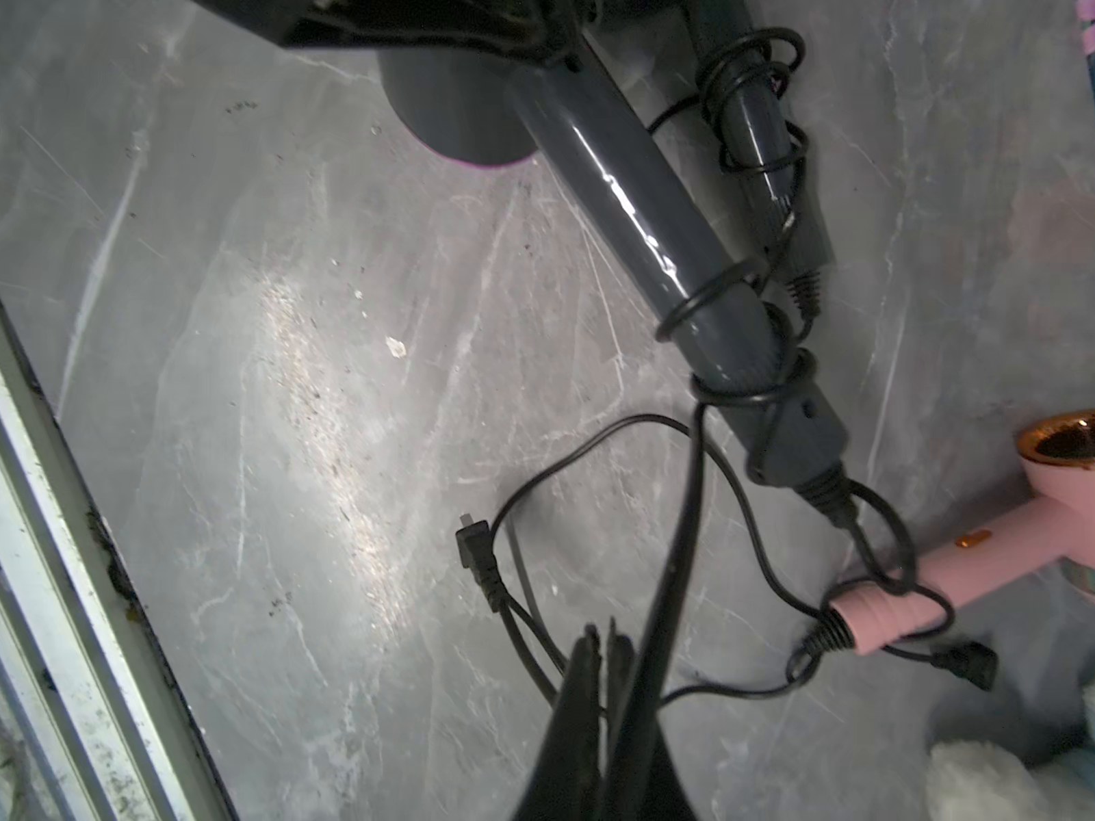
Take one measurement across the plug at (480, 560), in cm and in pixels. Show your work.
Physical span ≈ 6.1 cm
Opposite edges: (468, 514), (493, 611)
Span in the image = √((493 − 468)² + (611 − 514)²) = 100 px
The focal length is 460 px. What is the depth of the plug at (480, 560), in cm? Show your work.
Depth = focal length × physical span ÷ span in the image = 460 × 6.1 ÷ 100 = 28.1 cm
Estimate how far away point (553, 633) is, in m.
0.309
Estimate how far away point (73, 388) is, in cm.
26.7
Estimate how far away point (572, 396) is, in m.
0.300
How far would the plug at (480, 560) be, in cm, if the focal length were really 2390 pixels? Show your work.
Depth = focal length × physical span ÷ span in the image = 2390 × 6.1 ÷ 100 = 145.8 cm
